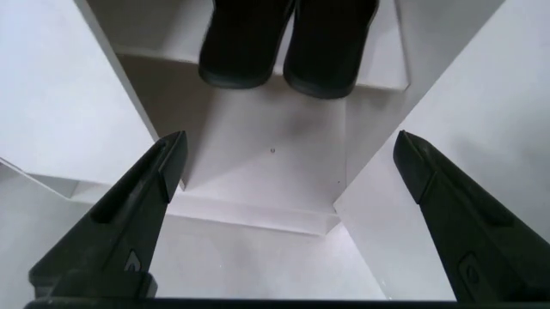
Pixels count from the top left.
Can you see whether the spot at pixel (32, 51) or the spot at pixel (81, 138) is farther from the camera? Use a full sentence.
Between the spot at pixel (32, 51) and the spot at pixel (81, 138), the one lying at greater depth is the spot at pixel (81, 138).

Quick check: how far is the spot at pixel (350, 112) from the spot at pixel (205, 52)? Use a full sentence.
The estimated distance from the spot at pixel (205, 52) to the spot at pixel (350, 112) is 28.8 cm.

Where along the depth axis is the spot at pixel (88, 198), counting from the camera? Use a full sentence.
From the look of it, the spot at pixel (88, 198) is 55.0 cm from the camera.

